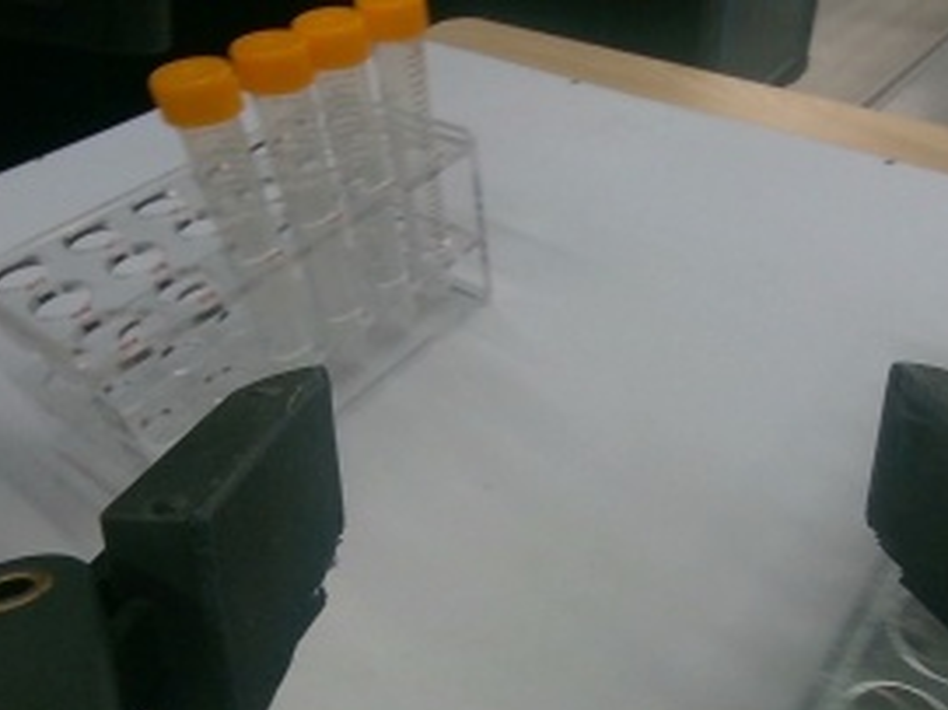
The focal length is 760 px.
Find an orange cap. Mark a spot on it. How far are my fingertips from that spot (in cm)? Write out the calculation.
Where the fingertips would meet: pixel (612, 463), depth ≈ 11.2 cm
Orange cap: pixel (194, 82), depth ≈ 19.1 cm
Ahead = object depth - fingertip depth = 19.1 - 11.2 = 7.9 cm
Right of the fingertips ≈ -9.9 cm
Down from the fingertips ≈ -9.2 cm
Distance = √(ahead² + right² + down²) = √(7.9² + (-9.9)² + (-9.2)²) = 15.7 cm
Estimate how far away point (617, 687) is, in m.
0.202
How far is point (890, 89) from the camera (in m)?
2.059
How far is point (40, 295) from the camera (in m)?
0.219
